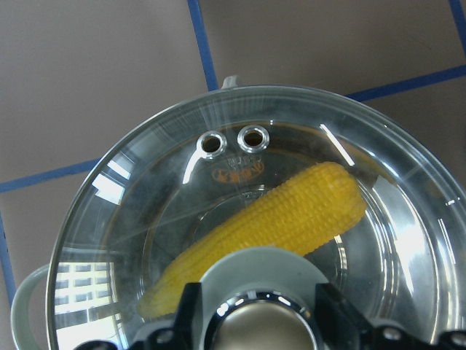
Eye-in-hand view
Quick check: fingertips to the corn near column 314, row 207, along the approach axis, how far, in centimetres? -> About 6.4 centimetres
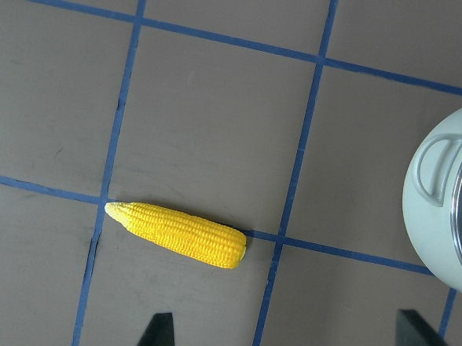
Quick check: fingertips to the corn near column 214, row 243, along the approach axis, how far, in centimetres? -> About 27.6 centimetres
